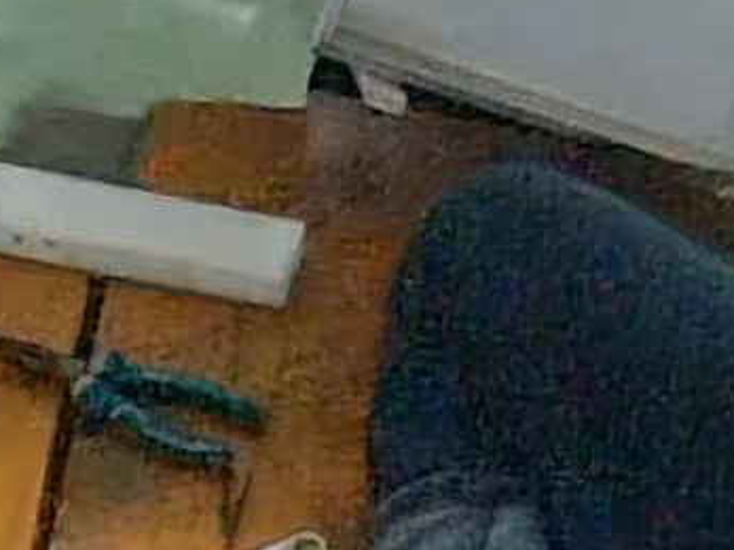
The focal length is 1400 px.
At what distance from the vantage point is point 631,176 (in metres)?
0.828

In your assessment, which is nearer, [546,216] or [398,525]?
[398,525]

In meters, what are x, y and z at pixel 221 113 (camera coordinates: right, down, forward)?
(-0.110, -0.122, 1.053)

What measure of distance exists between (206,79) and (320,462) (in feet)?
1.156

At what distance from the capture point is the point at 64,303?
0.926 metres

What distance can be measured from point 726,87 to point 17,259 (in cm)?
49.4

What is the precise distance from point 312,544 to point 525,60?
0.356 metres

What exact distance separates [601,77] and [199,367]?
33.3 cm

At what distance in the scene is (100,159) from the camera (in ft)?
3.651

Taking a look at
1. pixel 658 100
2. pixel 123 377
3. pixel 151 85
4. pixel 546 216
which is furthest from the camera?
pixel 151 85

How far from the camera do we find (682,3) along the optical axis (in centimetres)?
92.3

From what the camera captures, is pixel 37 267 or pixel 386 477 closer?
pixel 386 477

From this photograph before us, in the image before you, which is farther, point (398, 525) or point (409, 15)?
point (409, 15)

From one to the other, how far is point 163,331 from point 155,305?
0.020 meters

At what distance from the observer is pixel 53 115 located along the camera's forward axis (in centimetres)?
109.4

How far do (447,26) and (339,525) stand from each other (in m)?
0.331

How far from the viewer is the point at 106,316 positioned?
927 millimetres

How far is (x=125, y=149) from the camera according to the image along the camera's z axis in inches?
42.38

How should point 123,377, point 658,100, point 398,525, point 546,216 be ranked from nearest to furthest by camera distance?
point 398,525, point 546,216, point 123,377, point 658,100

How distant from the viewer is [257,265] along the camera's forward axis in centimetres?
93.3

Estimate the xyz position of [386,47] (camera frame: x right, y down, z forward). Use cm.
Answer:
(1.2, -14.9, 91.3)

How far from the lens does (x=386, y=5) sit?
890 mm

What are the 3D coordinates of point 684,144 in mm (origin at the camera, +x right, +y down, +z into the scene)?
(223, -92, 987)
